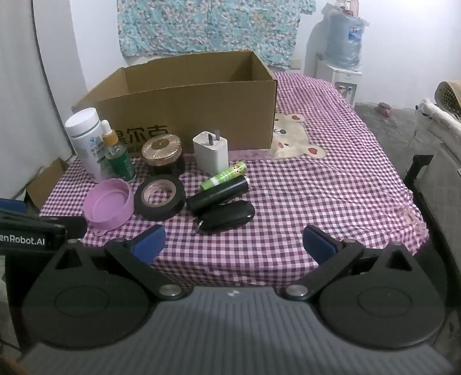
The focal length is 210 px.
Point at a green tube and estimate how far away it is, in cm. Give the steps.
Location: (225, 174)
Opposite edges: (202, 189), (245, 164)
Span in the image = √((245 - 202)² + (189 - 164)²) = 50 px
True span ≈ 6.8 cm
Distance = focal length × true span / span in the image = 210 × 6.8 / 50 = 28.6 cm
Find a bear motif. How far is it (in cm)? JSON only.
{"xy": [294, 136], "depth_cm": 37.1}
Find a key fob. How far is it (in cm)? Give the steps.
Location: (228, 218)
Opposite edges: (223, 204), (229, 229)
Span in the image = √((229 - 223)² + (229 - 204)²) = 26 px
True span ≈ 3.0 cm
Distance = focal length × true span / span in the image = 210 × 3.0 / 26 = 24.2 cm
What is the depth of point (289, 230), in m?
0.248
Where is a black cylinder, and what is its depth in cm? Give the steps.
Location: (217, 195)
Opposite edges: (214, 186), (221, 202)
Span in the image = √((221 - 214)² + (202 - 186)²) = 17 px
True span ≈ 2.1 cm
Distance = focal length × true span / span in the image = 210 × 2.1 / 17 = 25.9 cm
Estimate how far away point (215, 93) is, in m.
0.267
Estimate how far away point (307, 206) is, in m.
0.269
